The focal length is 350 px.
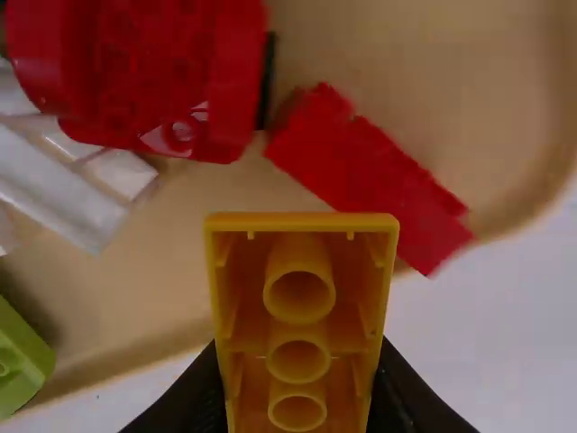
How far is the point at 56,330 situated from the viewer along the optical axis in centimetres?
14.6

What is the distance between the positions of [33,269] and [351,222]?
5.19 inches

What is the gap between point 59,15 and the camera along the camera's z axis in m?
0.07

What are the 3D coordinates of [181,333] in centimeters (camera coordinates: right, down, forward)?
(-4.9, 4.8, 14.9)

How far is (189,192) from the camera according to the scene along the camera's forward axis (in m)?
0.12

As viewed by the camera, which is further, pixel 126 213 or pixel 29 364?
pixel 29 364

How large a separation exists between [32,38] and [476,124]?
4.92 inches

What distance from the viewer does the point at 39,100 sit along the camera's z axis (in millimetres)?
84

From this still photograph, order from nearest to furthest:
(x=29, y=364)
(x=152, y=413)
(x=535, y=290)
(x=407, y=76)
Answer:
(x=152, y=413)
(x=407, y=76)
(x=29, y=364)
(x=535, y=290)

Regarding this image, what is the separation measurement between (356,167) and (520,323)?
126 millimetres

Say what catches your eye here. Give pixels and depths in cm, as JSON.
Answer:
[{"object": "red block", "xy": [370, 177], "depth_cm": 9.1}, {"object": "yellow block", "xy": [301, 298], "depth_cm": 7.5}, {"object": "green block", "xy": [16, 357], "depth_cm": 12.9}]

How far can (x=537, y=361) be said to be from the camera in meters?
0.17

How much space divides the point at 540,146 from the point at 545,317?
0.08 m

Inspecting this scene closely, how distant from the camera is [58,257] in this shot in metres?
0.13

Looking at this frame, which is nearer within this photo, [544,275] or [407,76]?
[407,76]

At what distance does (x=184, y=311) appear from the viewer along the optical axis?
0.475 ft

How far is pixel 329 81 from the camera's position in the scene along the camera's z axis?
11.0 centimetres

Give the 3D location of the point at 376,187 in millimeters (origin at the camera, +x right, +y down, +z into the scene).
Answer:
(21, -9, 92)
